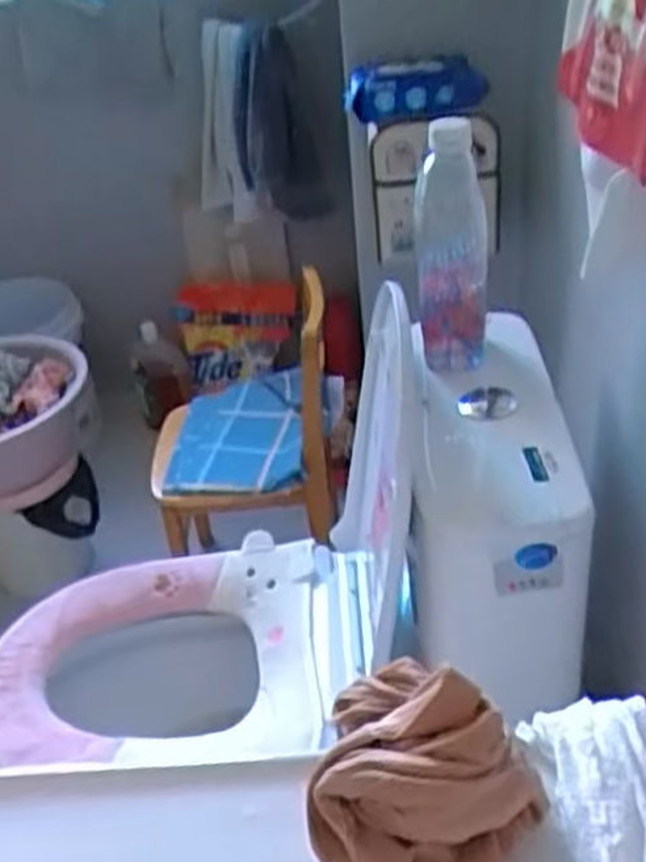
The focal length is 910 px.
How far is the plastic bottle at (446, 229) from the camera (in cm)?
91.1
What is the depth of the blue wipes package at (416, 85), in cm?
119.8
